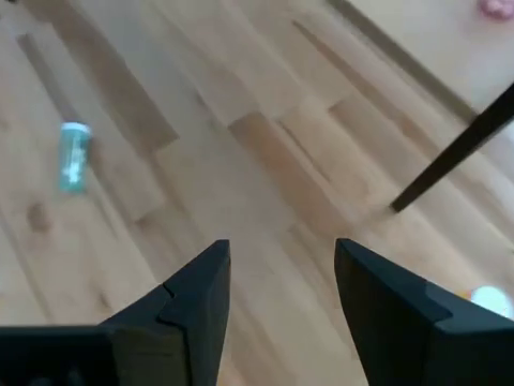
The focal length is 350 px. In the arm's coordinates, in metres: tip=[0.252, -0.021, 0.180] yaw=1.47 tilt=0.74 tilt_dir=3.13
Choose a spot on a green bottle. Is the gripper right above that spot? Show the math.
Green bottle: at (75, 132)
Going straight down, the gripper lands at: (287, 301)
Gap right in the image: about -0.196 m
Gap up in the image: about 0.152 m
Image right, in the arm's axes = (cos(yaw), sin(yaw)) = (cos(1.47), sin(1.47)) = (0.101, 0.995)
Image up, in the arm's axes = (-sin(yaw), cos(yaw)) = (-0.995, 0.101)
Move = gap right * image right + gap up * image up = -0.196 * (0.101, 0.995) + 0.152 * (-0.995, 0.101) = (-0.171, -0.180) m
New position = tip + move = (0.252, -0.021) + (-0.171, -0.180) = (0.081, -0.201) m
Length of the move = sqrt((-0.171)^2 + (-0.180)^2) = 0.248 m
Lined up (within 0.02 m)? 0.248 >= 0.02, so no
